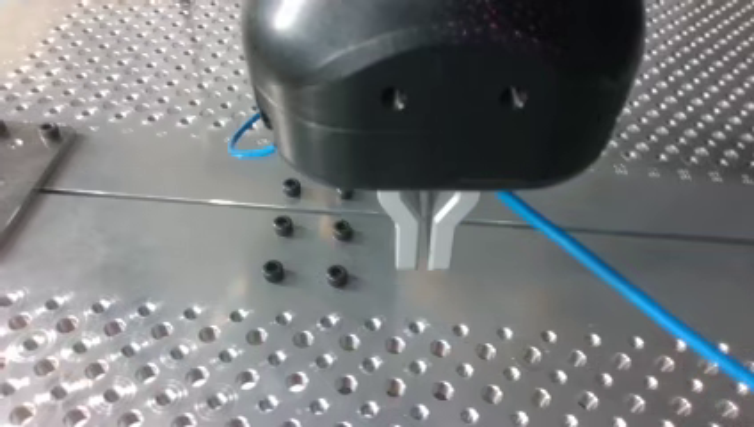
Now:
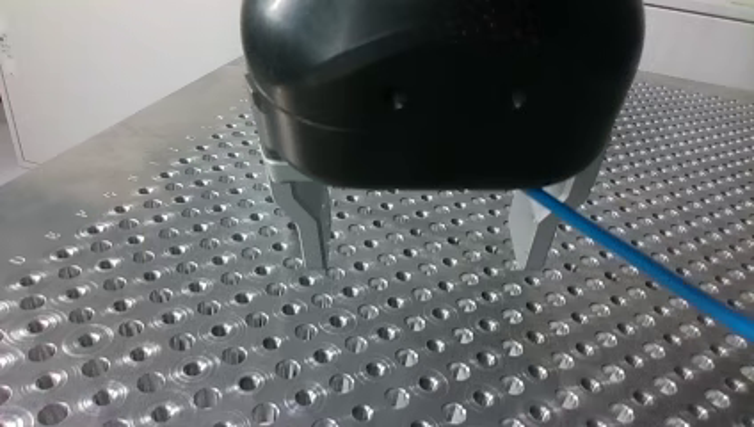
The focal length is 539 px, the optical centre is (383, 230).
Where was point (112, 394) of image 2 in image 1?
[102, 93]
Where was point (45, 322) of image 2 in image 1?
[52, 72]
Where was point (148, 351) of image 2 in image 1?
[114, 77]
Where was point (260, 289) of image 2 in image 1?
[168, 46]
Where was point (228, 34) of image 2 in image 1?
out of view
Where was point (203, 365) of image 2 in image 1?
[145, 79]
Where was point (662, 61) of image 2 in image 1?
out of view
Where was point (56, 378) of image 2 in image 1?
[70, 91]
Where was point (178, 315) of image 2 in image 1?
[125, 62]
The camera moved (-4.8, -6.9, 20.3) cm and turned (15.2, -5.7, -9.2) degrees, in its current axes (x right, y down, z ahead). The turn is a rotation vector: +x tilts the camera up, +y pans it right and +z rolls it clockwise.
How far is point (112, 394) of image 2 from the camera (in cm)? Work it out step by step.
Match in image 1: (102, 93)
Lens distortion: small
Corrected for the turn = (102, 93) rotated by (-15.2, 5.7, 9.2) degrees = (188, 206)
Disparity in y = 206 - 394 = -188 px
Pixels from centre = 206 - 230 = -24 px
Depth = (focal length * move down - pixels from centre * move ahead) / disparity = (539 * (-6.9) - (-24) * 20.3) / (-188) = (-3719.1 - (-487.2)) / (-188) = -3231.9 / (-188) = 17.2 cm
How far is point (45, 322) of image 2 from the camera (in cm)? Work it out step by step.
Match in image 1: (52, 72)
Lens distortion: small
Corrected for the turn = (52, 72) rotated by (-15.2, 5.7, 9.2) degrees = (151, 182)
Disparity in y = 182 - 322 = -140 px
Pixels from centre = 182 - 230 = -48 px
Depth = (focal length * move down - pixels from centre * move ahead) / disparity = (539 * (-6.9) - (-48) * 20.3) / (-140) = (-3719.1 - (-974.4)) / (-140) = -2744.7 / (-140) = 19.6 cm
